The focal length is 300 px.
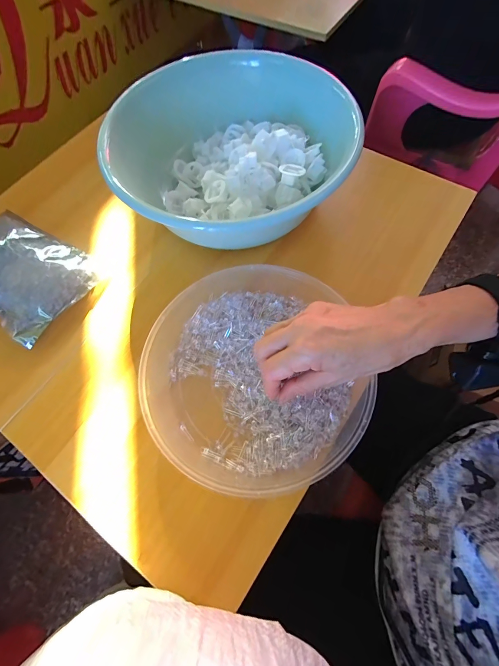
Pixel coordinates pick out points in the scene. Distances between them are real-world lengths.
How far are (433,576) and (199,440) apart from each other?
10.21 inches

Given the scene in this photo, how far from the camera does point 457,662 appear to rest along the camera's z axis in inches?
9.96

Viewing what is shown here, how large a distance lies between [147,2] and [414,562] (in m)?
1.261

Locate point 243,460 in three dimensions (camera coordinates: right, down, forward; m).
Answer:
(-0.006, 0.125, 0.300)

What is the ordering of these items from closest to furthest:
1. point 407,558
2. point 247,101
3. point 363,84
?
point 407,558 → point 247,101 → point 363,84

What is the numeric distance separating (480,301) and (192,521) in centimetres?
32.7

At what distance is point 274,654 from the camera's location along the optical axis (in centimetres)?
19.3

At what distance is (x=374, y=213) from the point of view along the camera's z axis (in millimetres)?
408

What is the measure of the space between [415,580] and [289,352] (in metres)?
0.267

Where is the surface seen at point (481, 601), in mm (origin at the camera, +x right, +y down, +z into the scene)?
(194, 224, 254)

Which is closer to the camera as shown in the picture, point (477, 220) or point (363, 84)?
point (363, 84)

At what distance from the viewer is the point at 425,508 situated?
323mm

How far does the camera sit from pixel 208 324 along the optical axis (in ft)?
1.153

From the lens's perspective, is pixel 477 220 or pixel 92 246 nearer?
pixel 92 246

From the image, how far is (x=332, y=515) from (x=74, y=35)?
3.825 ft

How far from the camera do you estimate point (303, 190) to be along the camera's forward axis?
1.314ft

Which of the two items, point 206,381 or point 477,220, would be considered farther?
point 477,220

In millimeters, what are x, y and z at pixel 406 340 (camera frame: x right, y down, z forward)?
(121, 6, 235)

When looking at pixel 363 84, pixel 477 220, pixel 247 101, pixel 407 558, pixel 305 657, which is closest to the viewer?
pixel 305 657

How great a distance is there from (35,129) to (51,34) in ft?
0.668

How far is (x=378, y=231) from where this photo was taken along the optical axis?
16.04 inches

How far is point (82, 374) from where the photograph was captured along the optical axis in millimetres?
353

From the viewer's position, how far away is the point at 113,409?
0.330 m
